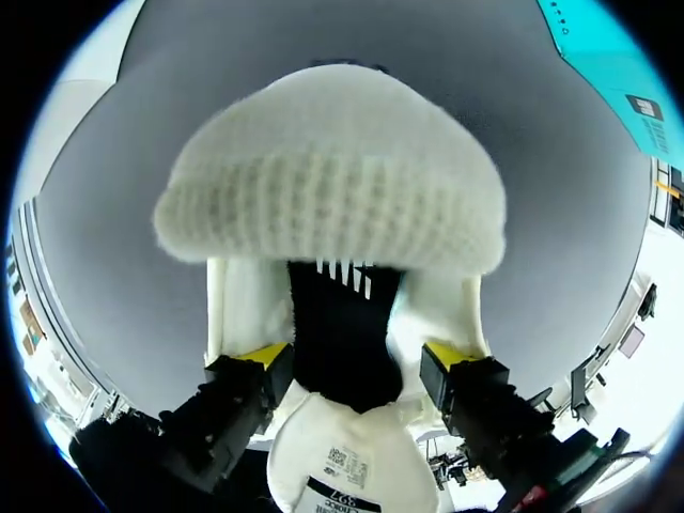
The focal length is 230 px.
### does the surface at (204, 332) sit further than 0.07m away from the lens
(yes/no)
Yes

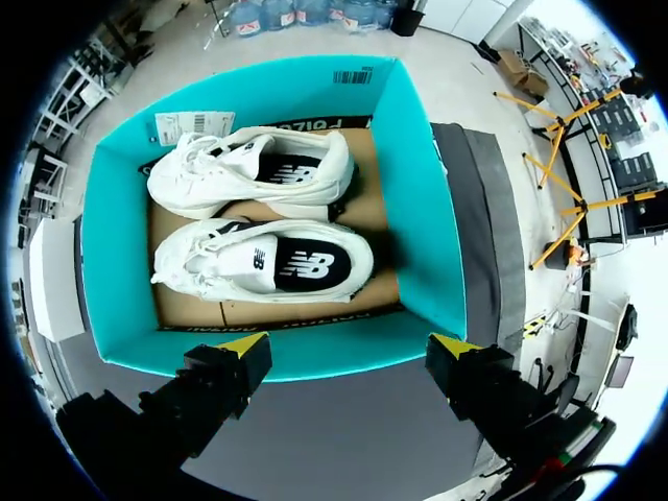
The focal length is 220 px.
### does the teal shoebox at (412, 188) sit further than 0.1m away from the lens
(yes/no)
Yes

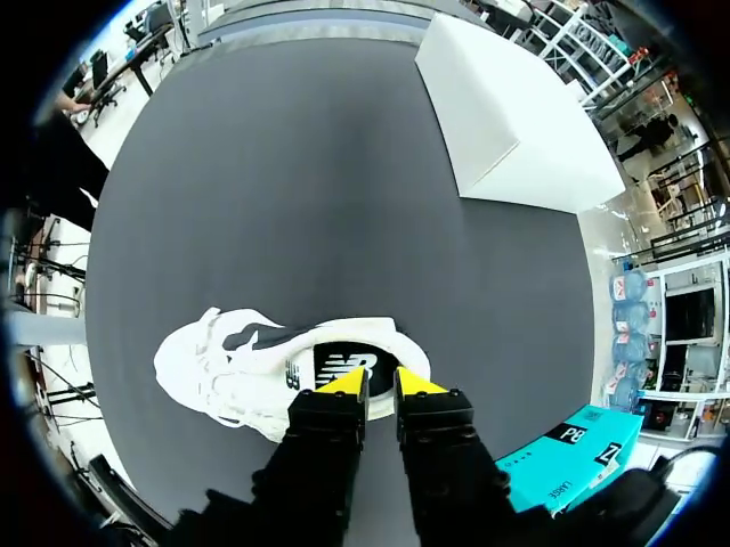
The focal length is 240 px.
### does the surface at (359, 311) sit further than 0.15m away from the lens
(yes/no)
Yes

